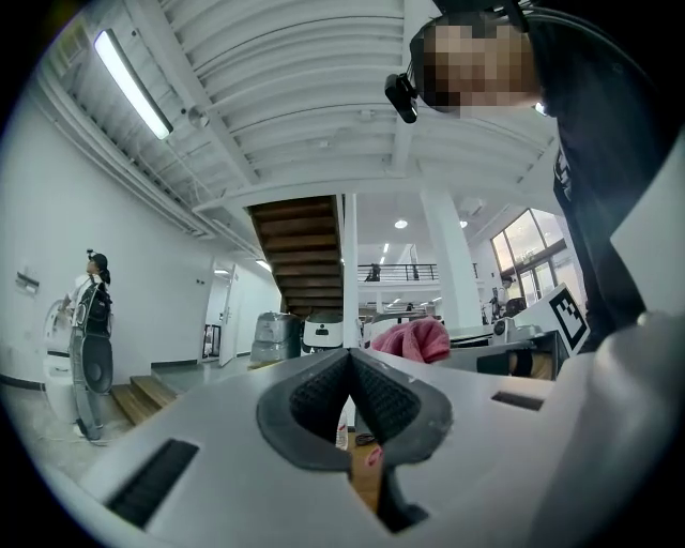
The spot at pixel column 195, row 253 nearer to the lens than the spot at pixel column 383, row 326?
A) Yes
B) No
B)

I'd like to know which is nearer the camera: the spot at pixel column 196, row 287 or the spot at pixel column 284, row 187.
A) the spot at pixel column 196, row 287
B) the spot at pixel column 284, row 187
B)

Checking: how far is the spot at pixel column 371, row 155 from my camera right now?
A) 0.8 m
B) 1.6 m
B)

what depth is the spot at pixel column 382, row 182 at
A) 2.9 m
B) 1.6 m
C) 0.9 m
B)

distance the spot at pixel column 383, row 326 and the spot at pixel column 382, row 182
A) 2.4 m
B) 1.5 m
B)

